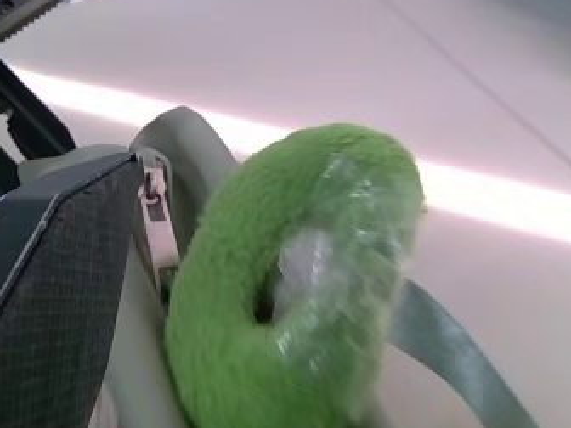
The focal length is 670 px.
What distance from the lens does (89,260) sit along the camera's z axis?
0.267 ft

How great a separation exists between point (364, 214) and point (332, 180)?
1.3 cm

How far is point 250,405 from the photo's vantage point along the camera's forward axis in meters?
0.13

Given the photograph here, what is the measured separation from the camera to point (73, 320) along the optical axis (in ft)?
0.25

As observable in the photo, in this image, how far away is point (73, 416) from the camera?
0.08 m

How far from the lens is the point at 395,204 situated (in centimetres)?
13.7

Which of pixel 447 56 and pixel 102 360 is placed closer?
pixel 102 360

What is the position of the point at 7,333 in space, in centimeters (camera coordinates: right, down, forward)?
(-2.5, 1.1, 6.3)

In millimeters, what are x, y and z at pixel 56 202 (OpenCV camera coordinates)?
(-25, -1, 76)

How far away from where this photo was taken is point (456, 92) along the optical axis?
45.0 cm

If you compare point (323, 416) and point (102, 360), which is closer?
point (102, 360)

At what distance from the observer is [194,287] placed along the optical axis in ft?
0.47

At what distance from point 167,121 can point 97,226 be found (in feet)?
0.37

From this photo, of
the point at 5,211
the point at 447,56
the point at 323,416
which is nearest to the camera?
the point at 5,211

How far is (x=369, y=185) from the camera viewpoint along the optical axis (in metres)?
0.14

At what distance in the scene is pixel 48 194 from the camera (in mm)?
78

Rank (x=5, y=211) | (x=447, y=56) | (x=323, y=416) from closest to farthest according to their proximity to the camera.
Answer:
(x=5, y=211) < (x=323, y=416) < (x=447, y=56)

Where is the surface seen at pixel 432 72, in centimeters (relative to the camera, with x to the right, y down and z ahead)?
(10.6, -10.2, 47.2)

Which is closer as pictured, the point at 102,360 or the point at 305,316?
the point at 102,360

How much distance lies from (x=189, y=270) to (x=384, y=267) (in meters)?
0.04

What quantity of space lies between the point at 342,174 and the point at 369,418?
49 millimetres

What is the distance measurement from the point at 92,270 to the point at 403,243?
70 millimetres
